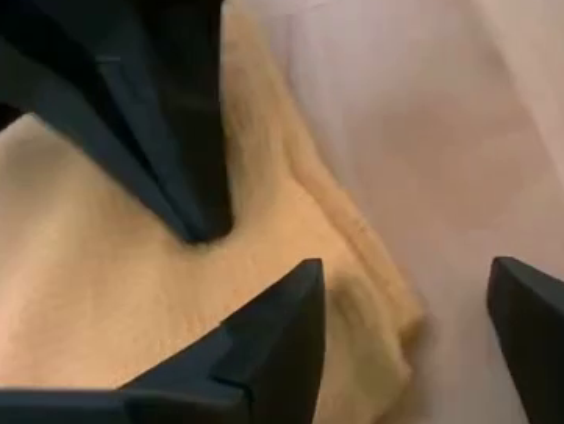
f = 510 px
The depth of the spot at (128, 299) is 15.3 cm.
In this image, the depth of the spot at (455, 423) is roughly 9.7 cm.
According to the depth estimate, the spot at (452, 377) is 10.2 cm from the camera.
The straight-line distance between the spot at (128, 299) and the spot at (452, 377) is 9.4 cm.
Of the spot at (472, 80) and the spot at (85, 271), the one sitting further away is the spot at (85, 271).
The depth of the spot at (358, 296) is 11.8 cm.
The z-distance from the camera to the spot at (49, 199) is 19.1 cm.
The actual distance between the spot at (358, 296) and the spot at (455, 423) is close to 3.5 cm.
